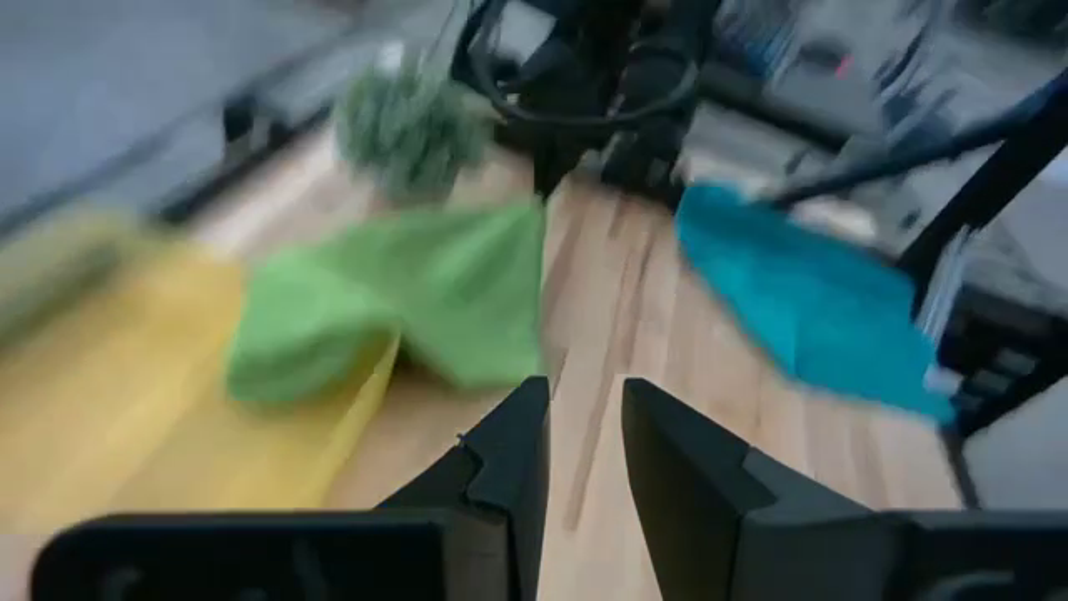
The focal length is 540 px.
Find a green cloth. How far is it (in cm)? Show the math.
Location: (424, 276)
Endpoints: (242, 314), (540, 291)
Span in the image = √((540 − 242)² + (314 − 291)²) = 299 px
True span ≈ 22.2 cm
Distance from the camera = focal length × true span ÷ span in the image = 540 × 22.2 ÷ 299 = 40.1 cm
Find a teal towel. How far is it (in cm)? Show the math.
Location: (818, 301)
Endpoints: (681, 244), (929, 363)
Span in the image = √((929 − 681)² + (363 − 244)²) = 275 px
True span ≈ 28.5 cm
Distance from the camera = focal length × true span ÷ span in the image = 540 × 28.5 ÷ 275 = 56.0 cm
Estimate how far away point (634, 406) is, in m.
0.093
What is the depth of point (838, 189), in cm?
60.6
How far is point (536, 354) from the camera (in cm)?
45.6
